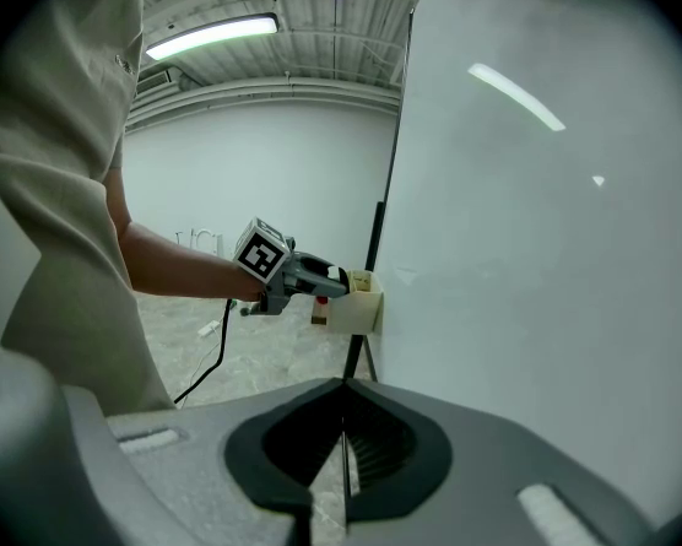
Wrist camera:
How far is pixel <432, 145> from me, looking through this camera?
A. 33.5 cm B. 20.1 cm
B.
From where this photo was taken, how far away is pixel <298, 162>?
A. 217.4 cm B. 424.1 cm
A.
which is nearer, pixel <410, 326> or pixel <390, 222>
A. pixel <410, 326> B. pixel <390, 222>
A.
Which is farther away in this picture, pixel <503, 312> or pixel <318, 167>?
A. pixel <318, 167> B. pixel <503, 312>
A.
